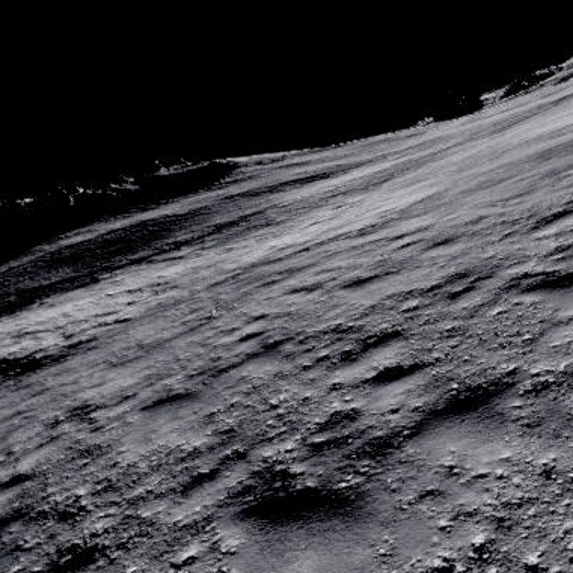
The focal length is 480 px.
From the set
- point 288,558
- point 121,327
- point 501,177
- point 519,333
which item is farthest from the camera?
point 121,327

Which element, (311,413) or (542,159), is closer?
(311,413)

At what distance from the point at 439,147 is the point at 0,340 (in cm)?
3216

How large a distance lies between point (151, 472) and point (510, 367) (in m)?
4.07

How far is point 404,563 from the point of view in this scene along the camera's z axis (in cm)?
274

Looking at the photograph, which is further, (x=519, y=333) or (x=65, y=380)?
(x=65, y=380)

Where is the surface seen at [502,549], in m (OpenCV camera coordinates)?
(1.27, 1.55, 2.51)

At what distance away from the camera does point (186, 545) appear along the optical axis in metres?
3.93

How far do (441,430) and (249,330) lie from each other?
225 inches

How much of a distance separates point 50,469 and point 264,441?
12.5ft

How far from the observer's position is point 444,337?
5403mm

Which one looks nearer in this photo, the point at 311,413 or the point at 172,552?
the point at 172,552

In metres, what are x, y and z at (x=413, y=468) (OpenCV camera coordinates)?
(1.00, 1.43, 3.53)

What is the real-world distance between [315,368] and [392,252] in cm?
492

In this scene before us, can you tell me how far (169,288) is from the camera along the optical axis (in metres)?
20.8

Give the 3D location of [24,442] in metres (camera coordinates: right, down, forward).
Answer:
(-4.53, 2.79, 8.74)

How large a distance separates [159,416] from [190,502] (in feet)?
8.68

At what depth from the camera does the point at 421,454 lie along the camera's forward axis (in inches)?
143

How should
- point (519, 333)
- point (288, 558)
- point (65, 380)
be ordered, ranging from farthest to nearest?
point (65, 380), point (519, 333), point (288, 558)

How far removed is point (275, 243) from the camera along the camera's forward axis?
2114 cm

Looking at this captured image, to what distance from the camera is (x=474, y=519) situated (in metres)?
2.81

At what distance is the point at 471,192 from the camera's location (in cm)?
1339

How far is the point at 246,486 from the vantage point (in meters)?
4.34
